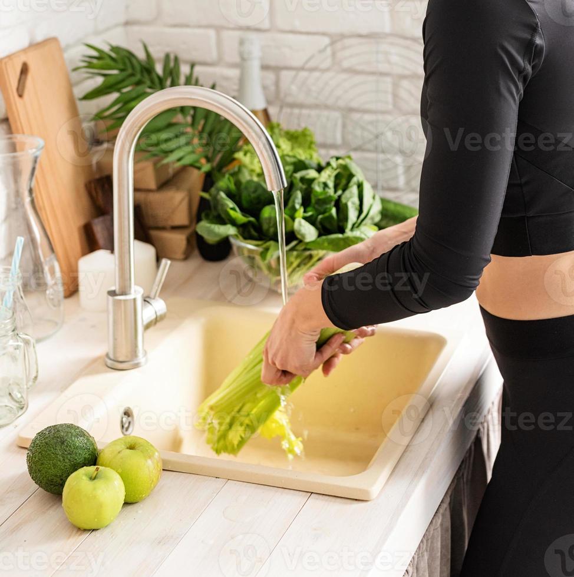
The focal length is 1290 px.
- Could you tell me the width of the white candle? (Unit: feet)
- About 0.5 ft.
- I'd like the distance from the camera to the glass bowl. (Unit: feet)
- About 7.1 ft.
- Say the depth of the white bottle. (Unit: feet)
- About 7.8 ft.
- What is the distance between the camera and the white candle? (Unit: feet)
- About 7.1 ft.
